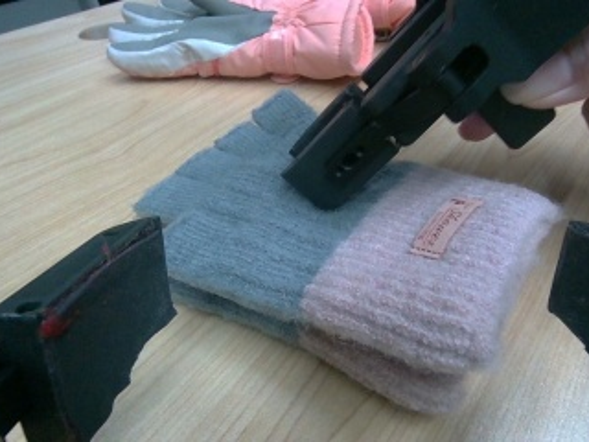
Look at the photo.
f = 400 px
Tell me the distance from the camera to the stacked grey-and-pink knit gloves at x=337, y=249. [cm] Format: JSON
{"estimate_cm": 13.1}
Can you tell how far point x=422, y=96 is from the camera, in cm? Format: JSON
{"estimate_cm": 11.3}
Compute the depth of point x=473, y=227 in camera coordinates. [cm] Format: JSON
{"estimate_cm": 11.6}
